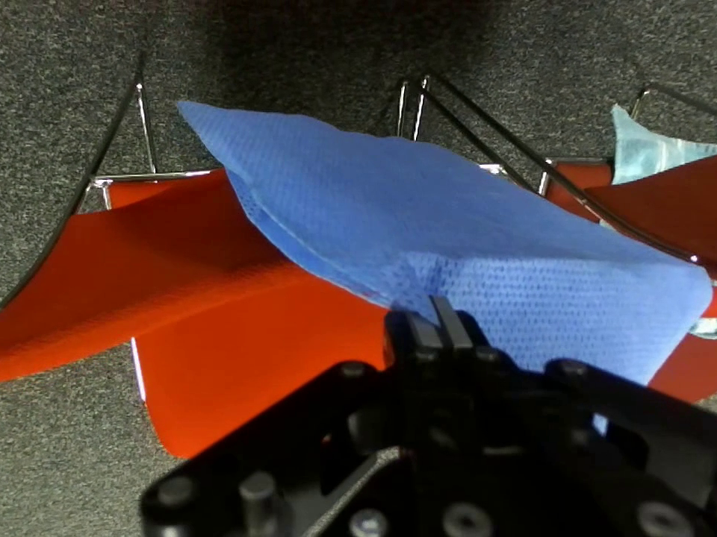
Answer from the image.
depth at the spot at [552, 30]: 38 inches.
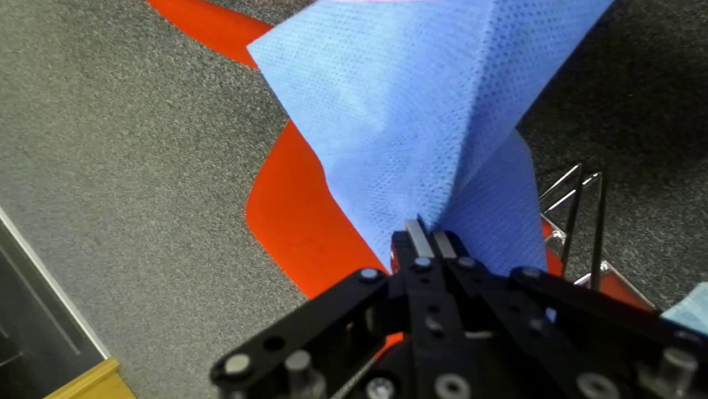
depth at the spot at [123, 352]: 96 inches.
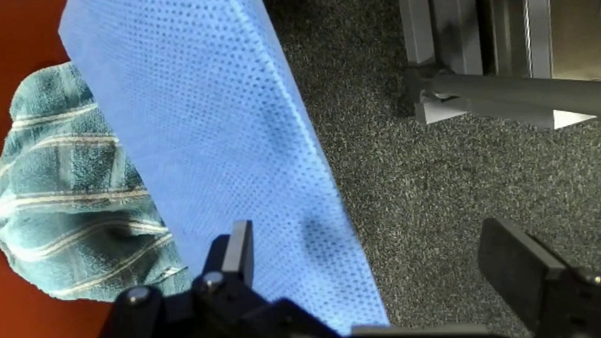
depth at the spot at [529, 52]: 29 inches.
